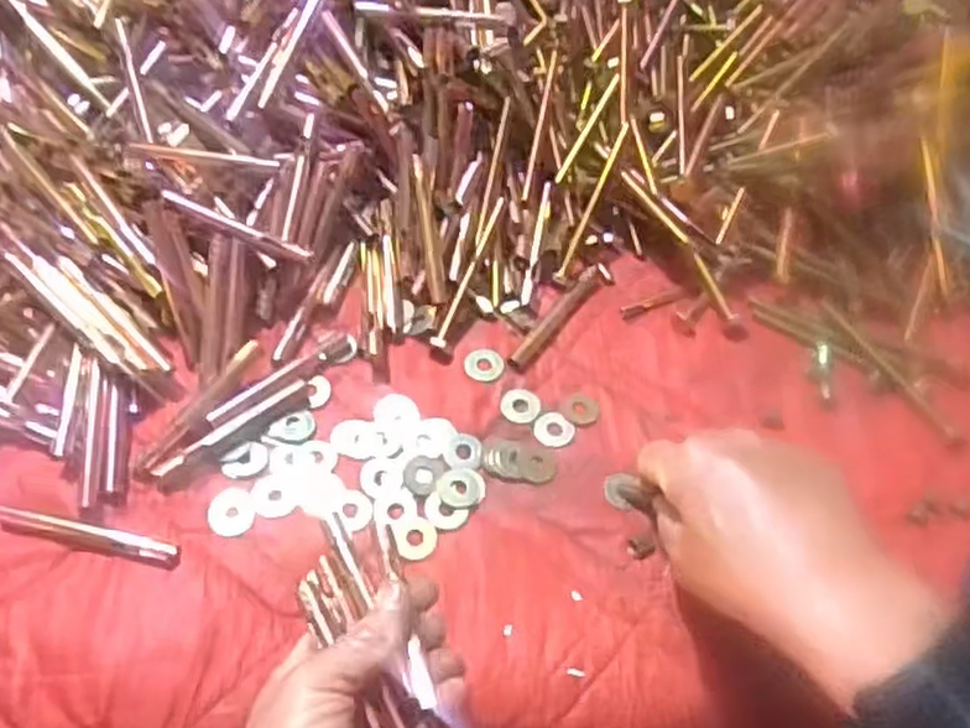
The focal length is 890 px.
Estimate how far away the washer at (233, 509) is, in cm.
44.7
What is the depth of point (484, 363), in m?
0.503
